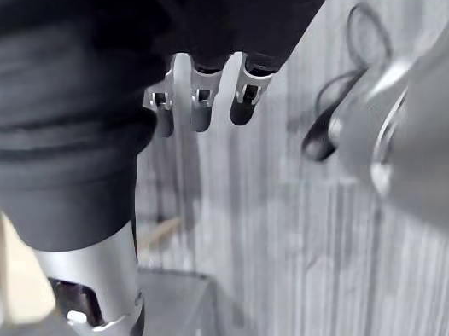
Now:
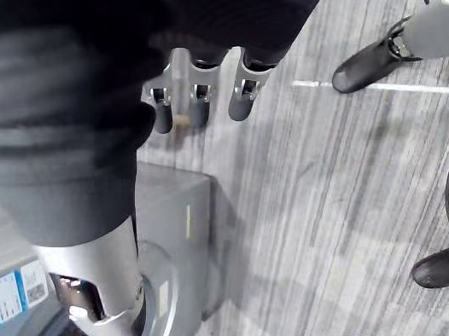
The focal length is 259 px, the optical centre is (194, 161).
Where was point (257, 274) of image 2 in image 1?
out of view
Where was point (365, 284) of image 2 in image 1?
out of view
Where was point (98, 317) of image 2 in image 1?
on the gripper
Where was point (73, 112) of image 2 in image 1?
on the gripper
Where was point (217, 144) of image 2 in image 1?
[209, 243]
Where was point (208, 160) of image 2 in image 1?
[202, 259]
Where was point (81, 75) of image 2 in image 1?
on the gripper
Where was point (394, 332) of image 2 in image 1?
out of view
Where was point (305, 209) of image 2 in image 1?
[318, 302]
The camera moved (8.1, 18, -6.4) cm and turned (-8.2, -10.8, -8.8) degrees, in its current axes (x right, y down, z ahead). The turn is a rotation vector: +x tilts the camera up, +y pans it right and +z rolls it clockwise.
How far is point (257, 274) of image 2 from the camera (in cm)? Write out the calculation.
Same point in image 1: out of view, so can't triangulate
Estimated depth ≈ 79.2 cm
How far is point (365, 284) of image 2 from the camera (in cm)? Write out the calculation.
Same point in image 1: out of view, so can't triangulate
Estimated depth ≈ 63.1 cm
